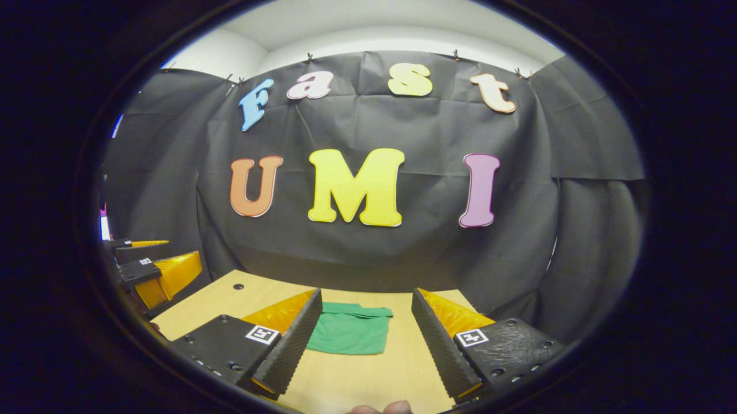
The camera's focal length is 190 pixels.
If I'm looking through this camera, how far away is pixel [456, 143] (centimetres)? 63 cm.
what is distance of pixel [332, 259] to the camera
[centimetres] 68 cm.
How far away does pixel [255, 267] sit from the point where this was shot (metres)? 0.72 m.
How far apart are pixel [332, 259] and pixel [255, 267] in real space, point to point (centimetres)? 41 cm.
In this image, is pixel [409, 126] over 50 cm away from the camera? Yes.
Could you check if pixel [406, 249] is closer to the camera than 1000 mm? Yes.
